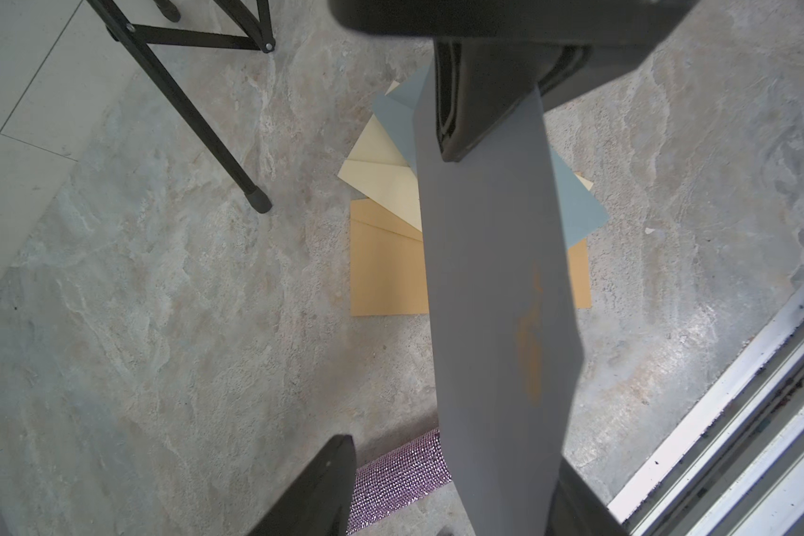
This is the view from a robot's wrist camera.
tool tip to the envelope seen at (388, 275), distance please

0.212 m.

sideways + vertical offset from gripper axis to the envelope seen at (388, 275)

0.048 m left, then 0.052 m down.

